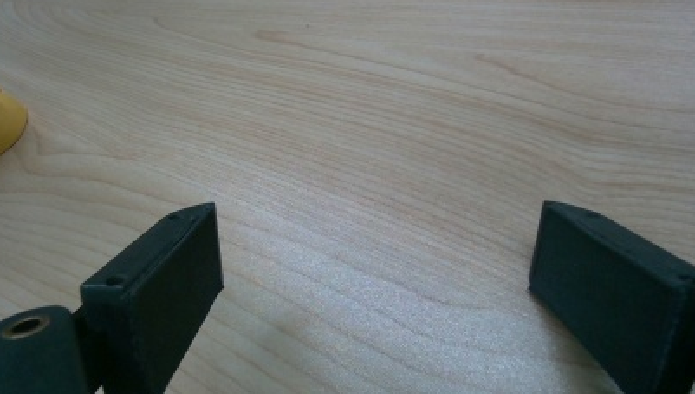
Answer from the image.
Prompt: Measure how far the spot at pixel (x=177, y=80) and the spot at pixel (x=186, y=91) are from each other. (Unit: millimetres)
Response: around 12 mm

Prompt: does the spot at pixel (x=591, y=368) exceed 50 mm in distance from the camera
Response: yes

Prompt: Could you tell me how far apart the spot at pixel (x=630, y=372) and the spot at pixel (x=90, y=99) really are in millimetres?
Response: around 252 mm

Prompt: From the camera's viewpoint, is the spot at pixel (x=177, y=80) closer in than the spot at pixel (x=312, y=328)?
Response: no

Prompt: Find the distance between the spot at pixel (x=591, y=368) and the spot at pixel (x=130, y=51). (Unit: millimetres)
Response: around 265 mm

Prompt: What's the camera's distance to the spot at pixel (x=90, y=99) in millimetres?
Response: around 206 mm

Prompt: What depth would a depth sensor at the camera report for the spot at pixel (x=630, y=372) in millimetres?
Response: around 65 mm

